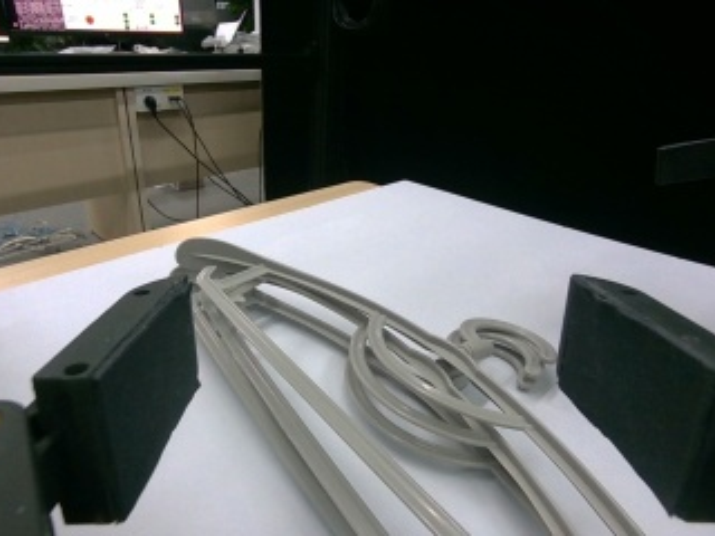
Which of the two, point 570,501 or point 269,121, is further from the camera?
point 269,121

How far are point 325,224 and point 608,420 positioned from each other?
491 mm

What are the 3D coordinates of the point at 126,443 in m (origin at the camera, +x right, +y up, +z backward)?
(-0.033, -0.025, -0.068)

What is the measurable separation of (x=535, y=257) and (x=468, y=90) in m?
0.753

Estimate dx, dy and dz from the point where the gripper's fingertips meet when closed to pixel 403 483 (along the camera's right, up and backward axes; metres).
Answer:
(0.017, -0.096, -0.120)

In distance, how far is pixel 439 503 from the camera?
0.235 metres

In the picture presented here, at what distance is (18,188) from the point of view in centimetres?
133.1

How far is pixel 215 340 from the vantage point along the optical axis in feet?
1.057

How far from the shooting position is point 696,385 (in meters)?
0.072

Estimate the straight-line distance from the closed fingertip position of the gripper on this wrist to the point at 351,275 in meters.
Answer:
0.340

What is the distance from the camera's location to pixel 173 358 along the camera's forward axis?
0.280 ft

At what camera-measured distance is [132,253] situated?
504 mm

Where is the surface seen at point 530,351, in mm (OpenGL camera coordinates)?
(120, -58, -340)

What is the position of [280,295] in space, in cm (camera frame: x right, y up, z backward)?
(-6.6, -2.4, -41.2)

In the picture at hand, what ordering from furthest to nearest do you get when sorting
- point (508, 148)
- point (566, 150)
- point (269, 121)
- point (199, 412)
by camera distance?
point (269, 121) > point (508, 148) > point (566, 150) > point (199, 412)

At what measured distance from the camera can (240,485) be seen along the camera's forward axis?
0.240 meters

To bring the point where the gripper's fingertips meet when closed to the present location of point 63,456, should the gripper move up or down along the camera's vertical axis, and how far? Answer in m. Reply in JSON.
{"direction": "down", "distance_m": 0.018}

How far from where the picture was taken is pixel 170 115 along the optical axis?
5.135 feet

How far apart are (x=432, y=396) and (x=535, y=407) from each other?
0.079 metres

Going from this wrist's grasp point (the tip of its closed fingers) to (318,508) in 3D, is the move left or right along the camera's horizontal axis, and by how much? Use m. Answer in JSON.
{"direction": "left", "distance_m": 0.024}

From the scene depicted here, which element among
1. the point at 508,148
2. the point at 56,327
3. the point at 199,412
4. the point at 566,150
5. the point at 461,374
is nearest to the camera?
the point at 199,412

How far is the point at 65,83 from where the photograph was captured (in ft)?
4.211

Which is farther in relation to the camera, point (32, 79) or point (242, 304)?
point (32, 79)

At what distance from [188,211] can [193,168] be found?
45.3 centimetres

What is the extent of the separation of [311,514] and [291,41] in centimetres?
142.6

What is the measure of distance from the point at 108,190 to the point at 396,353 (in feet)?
4.889

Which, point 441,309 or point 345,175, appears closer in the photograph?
point 441,309
